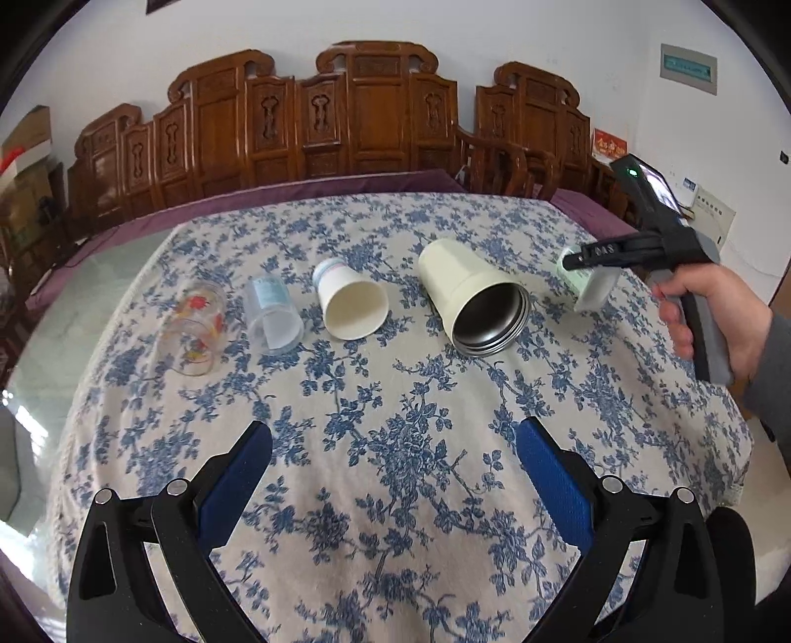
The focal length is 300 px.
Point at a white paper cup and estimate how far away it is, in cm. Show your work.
Position in the image: (351, 307)
Edges: (320, 305), (385, 288)
Size in pixels = √((385 - 320)² + (305 - 288)²) = 67 px
True size ≈ 6.8 cm
Distance = focal length × true size / size in pixels = 300 × 6.8 / 67 = 30.4 cm
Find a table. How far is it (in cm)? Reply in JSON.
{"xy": [396, 495], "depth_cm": 21.1}
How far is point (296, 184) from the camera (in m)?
1.071
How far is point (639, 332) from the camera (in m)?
0.359
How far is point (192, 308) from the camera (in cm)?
27.1
